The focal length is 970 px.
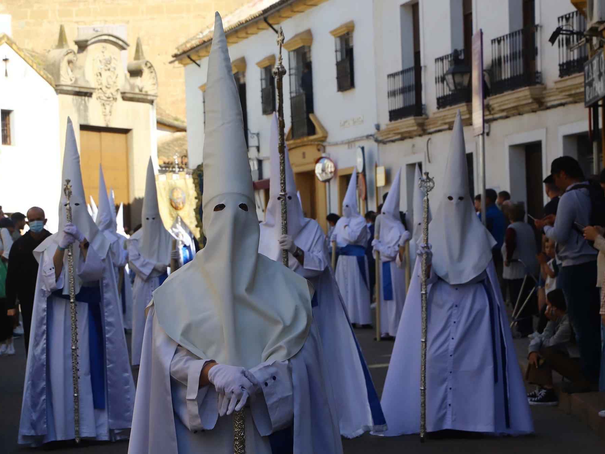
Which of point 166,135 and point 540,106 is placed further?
point 166,135

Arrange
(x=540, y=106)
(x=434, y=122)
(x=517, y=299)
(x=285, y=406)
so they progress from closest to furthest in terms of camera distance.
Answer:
(x=285, y=406) → (x=517, y=299) → (x=540, y=106) → (x=434, y=122)

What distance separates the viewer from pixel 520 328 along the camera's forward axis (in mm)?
13164

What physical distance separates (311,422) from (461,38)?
18.0 meters

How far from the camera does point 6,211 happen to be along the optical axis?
29553 mm

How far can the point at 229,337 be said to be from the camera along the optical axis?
13.2 ft

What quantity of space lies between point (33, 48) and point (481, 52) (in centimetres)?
4076

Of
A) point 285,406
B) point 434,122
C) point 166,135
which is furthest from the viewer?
point 166,135

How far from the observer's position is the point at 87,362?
8.38 m

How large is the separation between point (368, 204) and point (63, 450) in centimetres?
1792

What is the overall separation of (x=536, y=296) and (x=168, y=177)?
23799mm

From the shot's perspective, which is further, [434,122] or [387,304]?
[434,122]

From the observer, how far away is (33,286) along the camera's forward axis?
10.4 metres

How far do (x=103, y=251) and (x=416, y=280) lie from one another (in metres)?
2.81

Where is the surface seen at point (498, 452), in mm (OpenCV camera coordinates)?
(1475, 1691, 7316)

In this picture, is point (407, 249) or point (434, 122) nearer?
point (407, 249)

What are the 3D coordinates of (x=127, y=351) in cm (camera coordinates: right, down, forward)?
(-157, 111, 866)

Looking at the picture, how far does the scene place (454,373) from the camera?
8.03 metres

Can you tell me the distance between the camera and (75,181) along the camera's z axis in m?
8.89

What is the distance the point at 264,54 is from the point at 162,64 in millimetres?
19714

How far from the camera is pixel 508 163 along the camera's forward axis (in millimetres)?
18986

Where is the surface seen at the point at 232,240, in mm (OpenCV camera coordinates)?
(-296, 58, 4109)

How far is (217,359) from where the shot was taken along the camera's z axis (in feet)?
13.4
